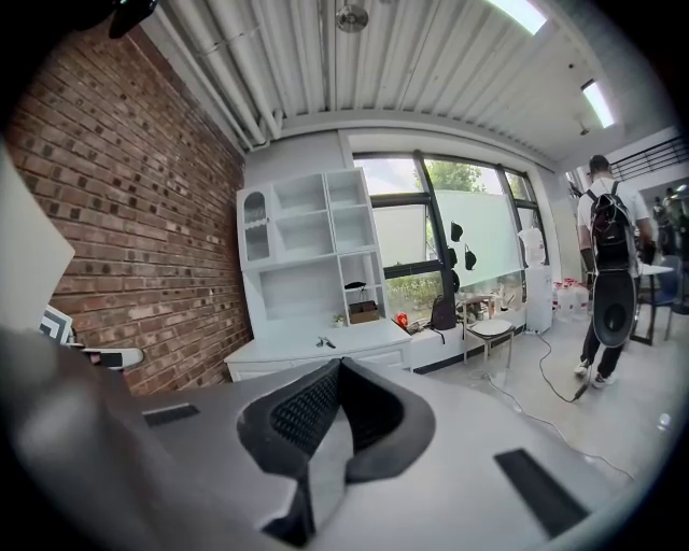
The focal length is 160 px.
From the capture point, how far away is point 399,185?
1753 mm

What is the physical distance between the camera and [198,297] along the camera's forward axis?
2.418 ft

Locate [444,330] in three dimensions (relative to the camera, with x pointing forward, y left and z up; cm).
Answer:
(147.4, -103.6, -53.2)

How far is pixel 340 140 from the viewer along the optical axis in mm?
1381

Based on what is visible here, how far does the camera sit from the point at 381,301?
114.8cm

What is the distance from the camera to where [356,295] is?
4.587 feet

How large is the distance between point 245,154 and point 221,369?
6.605 feet

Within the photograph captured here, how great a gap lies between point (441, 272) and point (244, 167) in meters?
2.481

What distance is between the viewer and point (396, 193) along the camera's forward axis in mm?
1705

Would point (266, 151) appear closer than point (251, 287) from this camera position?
No

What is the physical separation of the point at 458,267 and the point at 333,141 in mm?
2040

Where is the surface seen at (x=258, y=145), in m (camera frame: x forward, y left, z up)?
(1.196, 0.810, 1.284)

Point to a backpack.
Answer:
(608,238)

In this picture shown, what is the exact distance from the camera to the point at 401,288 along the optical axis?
177.2 cm

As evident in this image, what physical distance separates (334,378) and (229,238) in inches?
54.76

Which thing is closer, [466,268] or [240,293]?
[240,293]

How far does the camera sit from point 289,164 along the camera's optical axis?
4.485 feet

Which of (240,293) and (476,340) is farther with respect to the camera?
(476,340)
